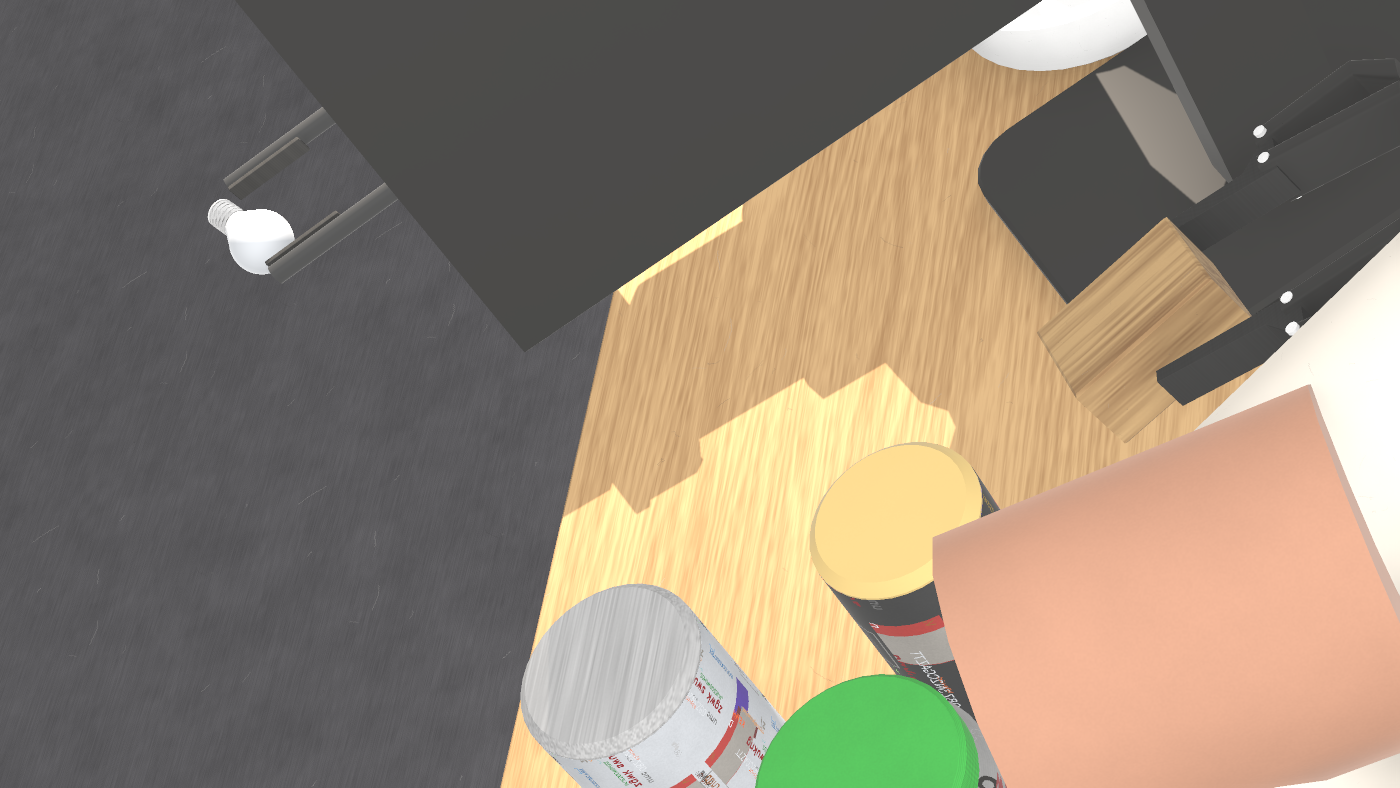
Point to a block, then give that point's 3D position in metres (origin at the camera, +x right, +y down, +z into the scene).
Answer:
(1139,327), at (0.152, -0.023, 0.987)

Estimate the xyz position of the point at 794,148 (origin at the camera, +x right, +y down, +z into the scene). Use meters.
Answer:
(0.037, -0.095, 1.107)

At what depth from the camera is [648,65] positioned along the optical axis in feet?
3.471

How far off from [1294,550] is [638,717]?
1.229ft

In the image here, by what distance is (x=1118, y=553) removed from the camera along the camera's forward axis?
0.712 meters

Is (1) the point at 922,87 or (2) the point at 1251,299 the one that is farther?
(1) the point at 922,87

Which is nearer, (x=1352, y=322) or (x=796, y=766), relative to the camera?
(x=1352, y=322)

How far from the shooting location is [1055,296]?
1202 mm

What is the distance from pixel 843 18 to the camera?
42.41 inches

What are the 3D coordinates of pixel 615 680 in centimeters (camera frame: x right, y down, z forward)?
(-3.1, 10.4, 103.6)

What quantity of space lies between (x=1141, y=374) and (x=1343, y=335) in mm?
239

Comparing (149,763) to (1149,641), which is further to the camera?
(149,763)

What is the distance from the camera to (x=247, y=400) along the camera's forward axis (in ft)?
9.253

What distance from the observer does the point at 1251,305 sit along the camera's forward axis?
113.8 cm

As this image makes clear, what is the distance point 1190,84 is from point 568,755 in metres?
0.361

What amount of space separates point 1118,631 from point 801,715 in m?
0.276

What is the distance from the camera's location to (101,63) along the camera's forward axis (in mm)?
3295

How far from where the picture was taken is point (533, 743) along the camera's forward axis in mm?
1186

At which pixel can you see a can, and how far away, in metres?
[644, 697], 1.025 metres
